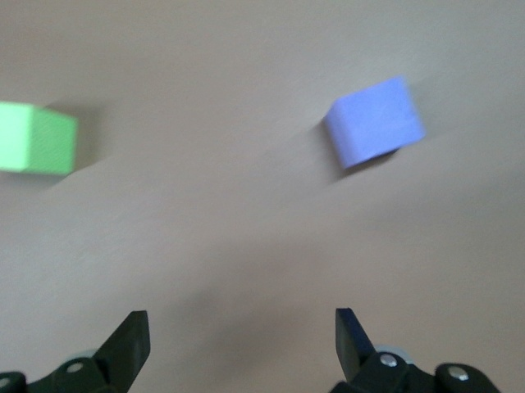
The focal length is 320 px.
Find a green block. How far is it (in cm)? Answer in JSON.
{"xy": [37, 135], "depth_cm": 30.7}
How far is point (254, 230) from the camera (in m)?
0.340
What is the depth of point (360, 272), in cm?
33.2
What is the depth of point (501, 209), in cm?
32.0
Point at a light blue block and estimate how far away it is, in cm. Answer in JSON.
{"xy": [372, 122], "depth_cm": 27.2}
